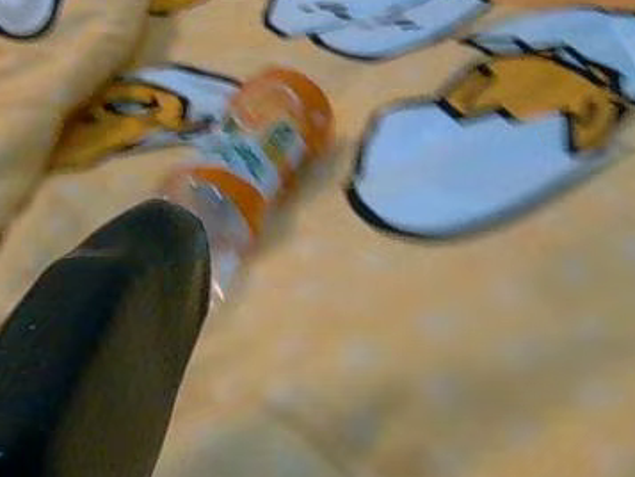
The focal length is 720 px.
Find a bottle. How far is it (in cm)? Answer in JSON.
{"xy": [274, 129], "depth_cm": 35.3}
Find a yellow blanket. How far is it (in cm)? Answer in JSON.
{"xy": [591, 15], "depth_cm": 48.2}
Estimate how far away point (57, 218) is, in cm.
34.7
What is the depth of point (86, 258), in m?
0.078
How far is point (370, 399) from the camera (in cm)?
26.0
